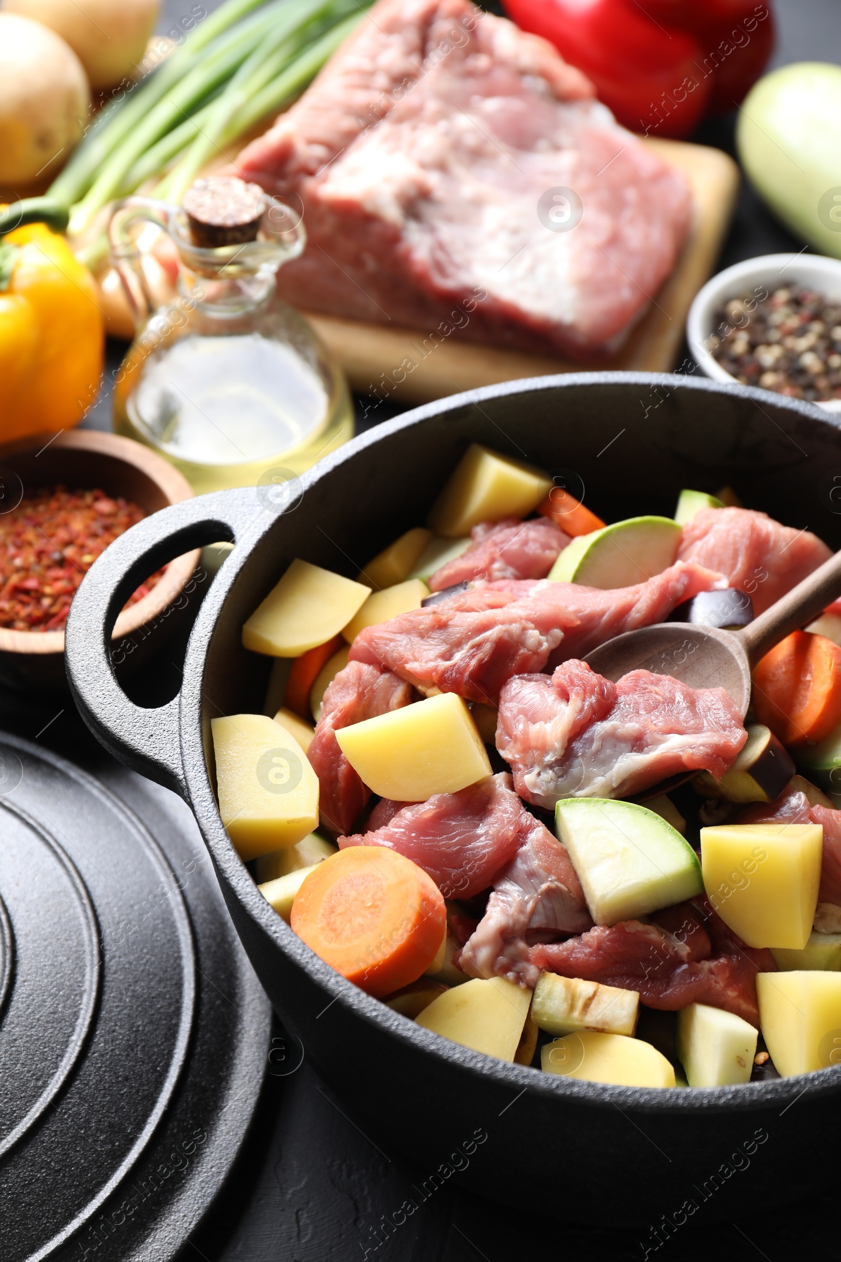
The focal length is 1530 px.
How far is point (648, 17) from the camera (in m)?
0.609
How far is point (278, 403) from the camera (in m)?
0.507
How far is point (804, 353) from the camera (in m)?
0.552
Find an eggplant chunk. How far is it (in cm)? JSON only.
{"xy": [751, 770], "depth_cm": 37.4}
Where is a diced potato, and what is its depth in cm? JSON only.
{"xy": [418, 750], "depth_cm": 36.9}
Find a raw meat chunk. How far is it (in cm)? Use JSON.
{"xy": [517, 630], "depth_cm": 38.9}
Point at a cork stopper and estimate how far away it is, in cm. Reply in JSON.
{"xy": [222, 211], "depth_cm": 44.9}
